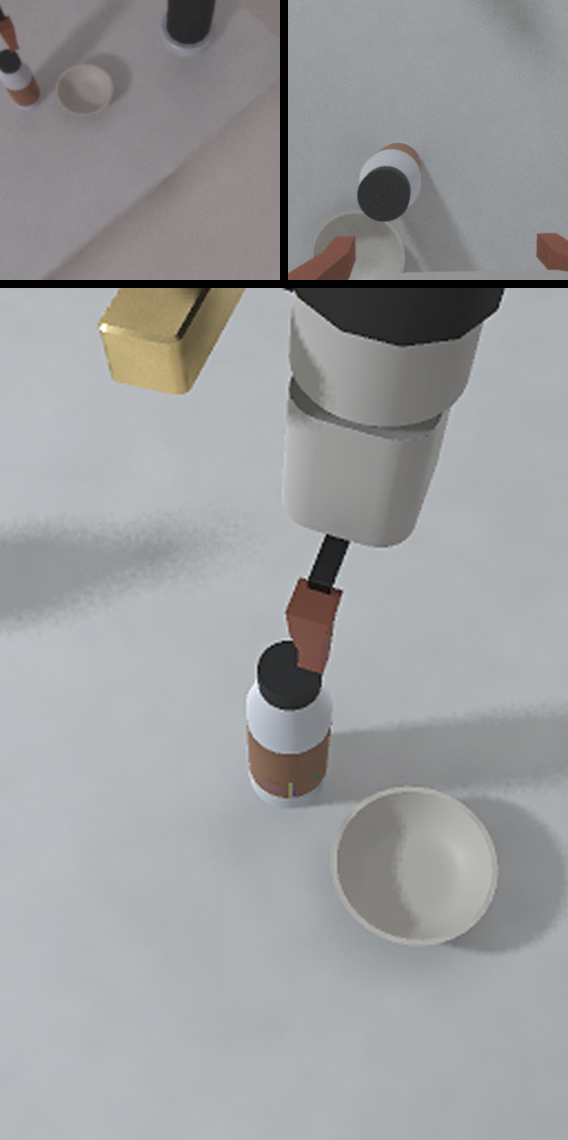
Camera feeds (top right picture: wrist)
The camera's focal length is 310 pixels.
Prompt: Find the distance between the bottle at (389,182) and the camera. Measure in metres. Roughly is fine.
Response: The camera is 0.17 metres from the bottle at (389,182).

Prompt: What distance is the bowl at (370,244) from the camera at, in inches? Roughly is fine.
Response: I'd say 11 inches.

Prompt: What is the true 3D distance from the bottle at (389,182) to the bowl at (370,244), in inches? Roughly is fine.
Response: ~6 inches

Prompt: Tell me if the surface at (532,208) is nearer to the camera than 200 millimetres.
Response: nope

